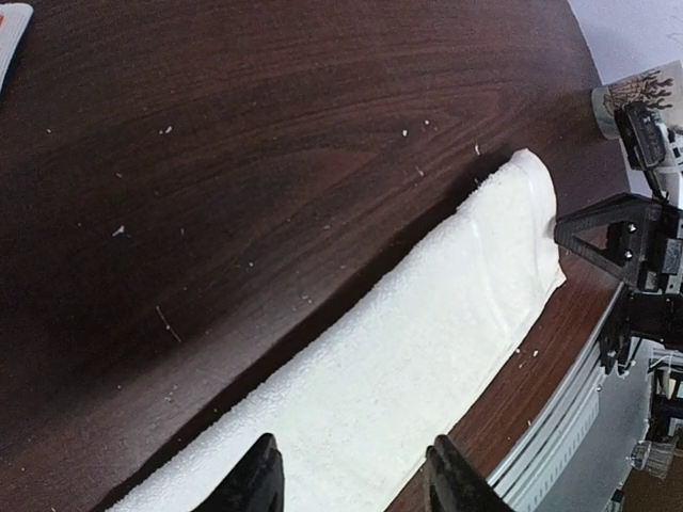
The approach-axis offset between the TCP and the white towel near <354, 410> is 2.7 inches.
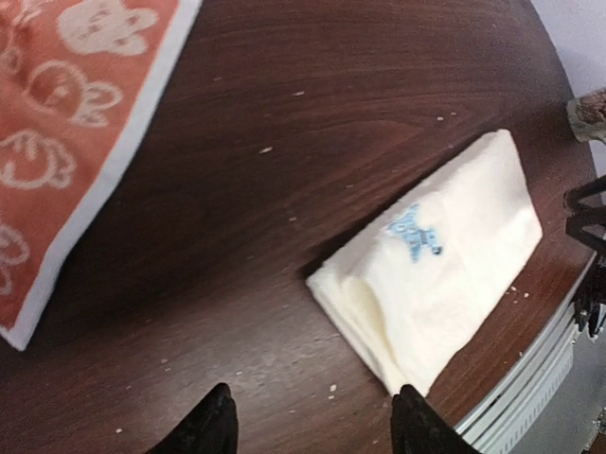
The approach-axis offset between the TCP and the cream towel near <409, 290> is 4.4 inches.
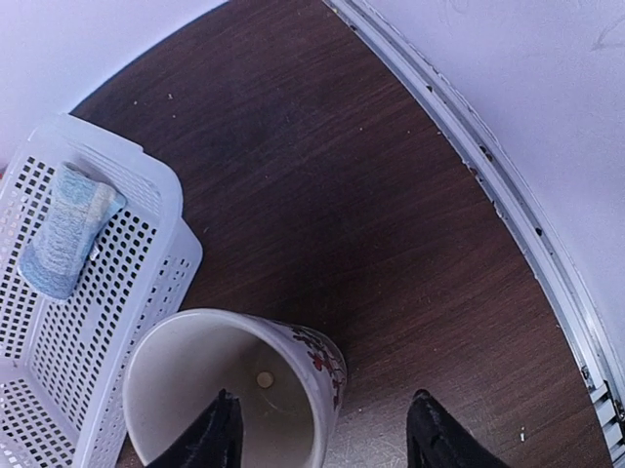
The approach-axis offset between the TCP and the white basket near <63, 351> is 5.7 inches.
